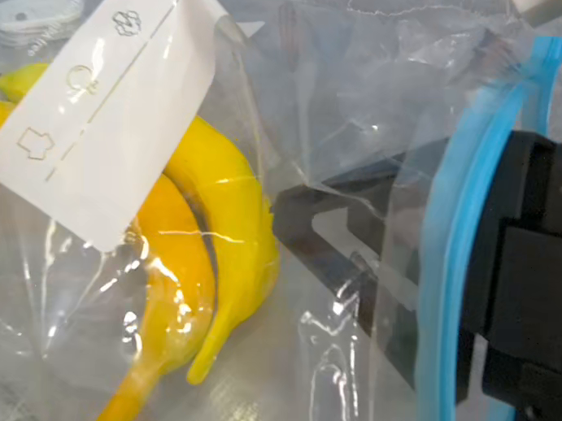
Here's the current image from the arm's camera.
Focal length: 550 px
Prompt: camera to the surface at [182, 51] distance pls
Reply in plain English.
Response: Around 19.9 cm.

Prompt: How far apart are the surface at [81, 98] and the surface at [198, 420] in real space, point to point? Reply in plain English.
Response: I'd say 13.5 cm.

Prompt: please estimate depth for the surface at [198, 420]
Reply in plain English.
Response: Roughly 23.9 cm.

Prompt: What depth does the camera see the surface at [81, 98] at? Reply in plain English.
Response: That's 18.5 cm.

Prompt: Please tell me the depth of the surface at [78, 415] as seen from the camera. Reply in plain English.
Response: 23.5 cm.

